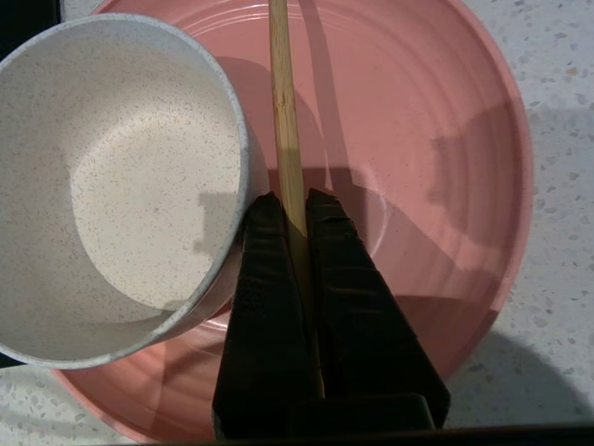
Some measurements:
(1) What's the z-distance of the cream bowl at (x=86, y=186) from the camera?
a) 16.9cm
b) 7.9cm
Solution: a
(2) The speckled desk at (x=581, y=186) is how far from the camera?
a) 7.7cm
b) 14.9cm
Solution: b
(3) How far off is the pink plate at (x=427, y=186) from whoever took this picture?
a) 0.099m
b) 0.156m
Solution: b
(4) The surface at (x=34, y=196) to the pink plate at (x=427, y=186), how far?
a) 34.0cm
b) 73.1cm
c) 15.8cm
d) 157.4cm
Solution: c
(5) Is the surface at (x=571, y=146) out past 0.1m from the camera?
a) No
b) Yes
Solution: b
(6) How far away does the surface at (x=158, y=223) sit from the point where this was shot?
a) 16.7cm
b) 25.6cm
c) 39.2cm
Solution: a
